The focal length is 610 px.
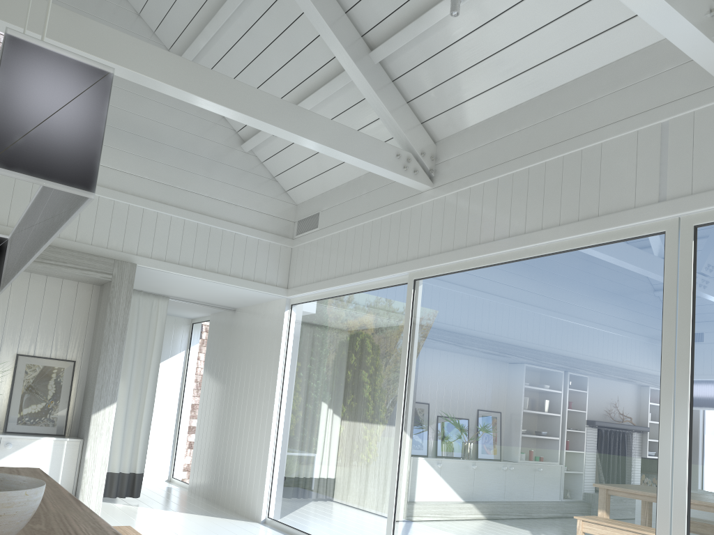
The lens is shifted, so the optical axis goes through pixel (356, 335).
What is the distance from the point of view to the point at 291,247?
268 inches

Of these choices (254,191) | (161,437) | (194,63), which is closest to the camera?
(194,63)

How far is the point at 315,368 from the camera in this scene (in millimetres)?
6157

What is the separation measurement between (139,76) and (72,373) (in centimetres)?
314

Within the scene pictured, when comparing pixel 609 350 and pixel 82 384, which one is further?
pixel 82 384

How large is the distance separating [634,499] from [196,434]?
620 centimetres

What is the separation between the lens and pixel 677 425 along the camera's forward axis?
3.10 m

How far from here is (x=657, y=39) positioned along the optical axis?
3.49m

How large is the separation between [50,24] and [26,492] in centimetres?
291

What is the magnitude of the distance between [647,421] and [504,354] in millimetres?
1079

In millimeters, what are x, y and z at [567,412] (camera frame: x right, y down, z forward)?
(1248, 459, 3650)

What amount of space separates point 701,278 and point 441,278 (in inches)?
77.2

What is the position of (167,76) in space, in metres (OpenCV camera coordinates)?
(-1.15, -1.57, 3.73)

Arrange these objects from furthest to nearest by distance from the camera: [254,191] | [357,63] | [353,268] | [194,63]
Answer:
1. [254,191]
2. [353,268]
3. [357,63]
4. [194,63]

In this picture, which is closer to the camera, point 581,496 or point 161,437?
point 581,496

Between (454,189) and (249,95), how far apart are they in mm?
1673

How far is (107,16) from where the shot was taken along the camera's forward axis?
5.79 metres

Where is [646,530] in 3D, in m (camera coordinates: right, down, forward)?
(1.49, 1.01, 3.16)

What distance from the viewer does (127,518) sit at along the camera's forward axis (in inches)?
237

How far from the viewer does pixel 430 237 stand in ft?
16.0

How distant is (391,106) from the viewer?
187 inches

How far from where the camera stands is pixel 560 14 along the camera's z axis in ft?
12.1

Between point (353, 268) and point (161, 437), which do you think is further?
point (161, 437)
